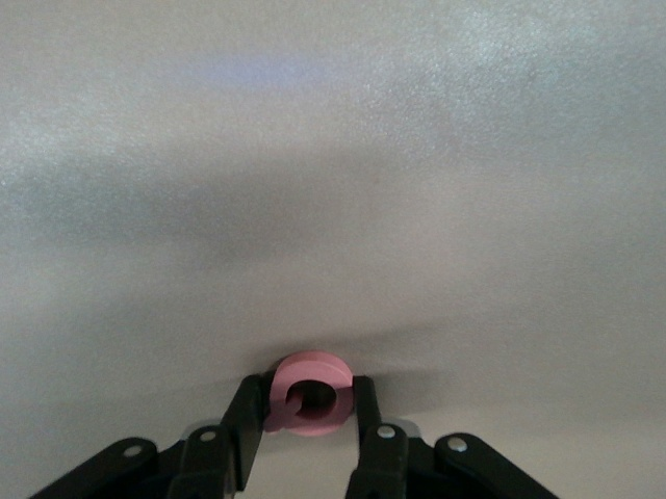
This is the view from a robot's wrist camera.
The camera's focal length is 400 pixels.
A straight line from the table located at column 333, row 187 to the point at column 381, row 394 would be 8 cm long.
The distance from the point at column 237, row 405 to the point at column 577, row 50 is 16 cm.
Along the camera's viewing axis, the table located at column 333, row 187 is 13 cm out.
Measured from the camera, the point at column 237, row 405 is 13 cm away.
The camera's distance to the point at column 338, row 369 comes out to 15 cm.
